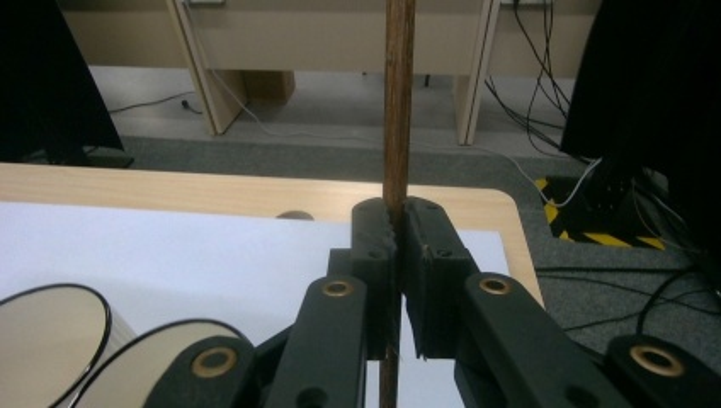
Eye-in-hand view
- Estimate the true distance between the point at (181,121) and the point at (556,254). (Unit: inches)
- 73.3 in
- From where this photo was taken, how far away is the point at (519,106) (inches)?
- 77.0 in
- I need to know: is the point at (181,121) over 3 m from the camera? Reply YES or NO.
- NO
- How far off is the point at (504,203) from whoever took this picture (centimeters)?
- 42.8 cm
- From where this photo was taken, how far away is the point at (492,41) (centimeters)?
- 137.6 cm
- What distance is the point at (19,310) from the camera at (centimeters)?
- 20.8 cm
